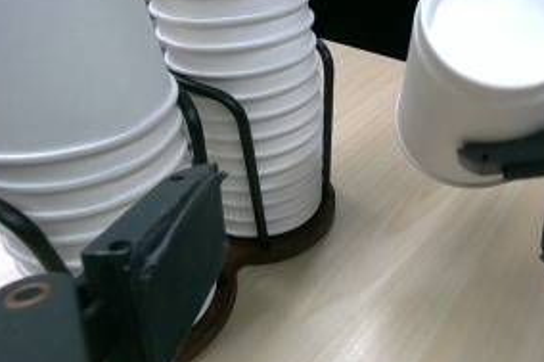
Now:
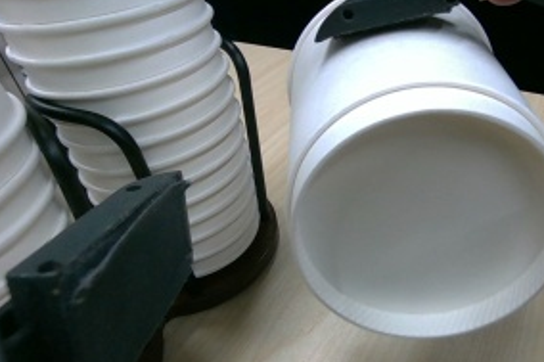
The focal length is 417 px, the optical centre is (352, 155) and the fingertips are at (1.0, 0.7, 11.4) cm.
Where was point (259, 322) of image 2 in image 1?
[316, 279]
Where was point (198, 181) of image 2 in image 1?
[284, 154]
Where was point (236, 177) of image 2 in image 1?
[312, 155]
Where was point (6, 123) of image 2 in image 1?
[167, 96]
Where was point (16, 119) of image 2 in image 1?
[172, 93]
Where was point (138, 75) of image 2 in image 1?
[256, 64]
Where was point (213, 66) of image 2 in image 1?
[308, 62]
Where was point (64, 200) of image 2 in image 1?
[190, 156]
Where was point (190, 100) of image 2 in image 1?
[289, 88]
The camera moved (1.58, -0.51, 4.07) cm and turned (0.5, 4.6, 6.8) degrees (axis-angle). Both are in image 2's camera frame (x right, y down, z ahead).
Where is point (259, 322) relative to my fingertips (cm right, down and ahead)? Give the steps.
Same point in image 1: (316, 279)
Lens distortion: small
Corrected for the turn = (316, 279) rotated by (-0.5, -4.6, -6.8) degrees = (297, 290)
Shift in x = 297 − 259 = 38 px
Pixels from centre = 297 − 352 = -55 px
Depth = (focal length × move right − pixels from centre × move ahead) ÷ shift = (417 × 1.58 − (-55) × 4.07) ÷ 38 = (658.86 − (-223.85)) ÷ 38 = 882.71 ÷ 38 = 23.2 cm
Right of the camera = (x − centre x) × depth ÷ focal length = (259 − 352) × 23.2 ÷ 417 = -5.2 cm
Down from the camera = (y − centre y) × depth ÷ focal length = (322 − 155) × 23.2 ÷ 417 = 9.3 cm
From the fingertips = (right, down, depth) − fingertips = (-5.2, 9.3, 23.2) − (1.0, 0.7, 11.4) = (-6.2, 8.6, 11.8) cm
Would closing now pinch that exact spot? no
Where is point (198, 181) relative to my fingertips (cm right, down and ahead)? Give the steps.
Same point in image 1: (284, 154)
Lens distortion: small
Corrected for the turn = (284, 154) rotated by (-0.5, -4.6, -6.8) degrees = (250, 168)
Shift in x = 250 − 198 = 52 px
Pixels from centre = 250 − 352 = -102 px
Depth = (focal length × move right − pixels from centre × move ahead) ÷ shift = (417 × 1.58 − (-102) × 4.07) ÷ 52 = (658.86 − (-415.14)) ÷ 52 = 1074 ÷ 52 = 20.7 cm
Right of the camera = (x − centre x) × depth ÷ focal length = (198 − 352) × 20.7 ÷ 417 = -7.6 cm
Down from the camera = (y − centre y) × depth ÷ focal length = (181 − 155) × 20.7 ÷ 417 = 1.3 cm
From the fingertips = (right, down, depth) − fingertips = (-7.6, 1.3, 20.7) − (1.0, 0.7, 11.4) = (-8.6, 0.6, 9.3) cm
Would closing now pinch that exact spot? no
